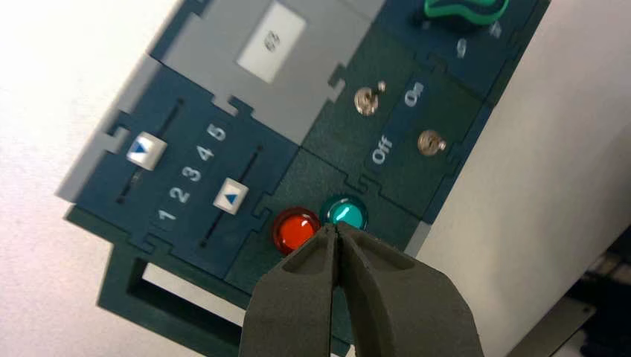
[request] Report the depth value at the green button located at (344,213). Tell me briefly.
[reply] Somewhere near 0.211 m.
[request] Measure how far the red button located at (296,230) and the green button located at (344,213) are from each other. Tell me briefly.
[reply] About 0.033 m, straight-line.
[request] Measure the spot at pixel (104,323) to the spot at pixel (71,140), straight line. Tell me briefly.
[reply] Looks like 0.154 m.
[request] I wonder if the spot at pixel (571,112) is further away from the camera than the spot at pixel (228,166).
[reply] Yes
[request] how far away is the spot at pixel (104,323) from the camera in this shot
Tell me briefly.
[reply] Close to 0.268 m.
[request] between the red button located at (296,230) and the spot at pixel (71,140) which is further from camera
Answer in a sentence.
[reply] The more distant is the spot at pixel (71,140).
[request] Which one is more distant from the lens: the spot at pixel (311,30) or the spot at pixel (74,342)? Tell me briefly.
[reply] the spot at pixel (74,342)
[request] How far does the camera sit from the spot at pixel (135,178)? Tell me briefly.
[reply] 0.197 m, roughly.
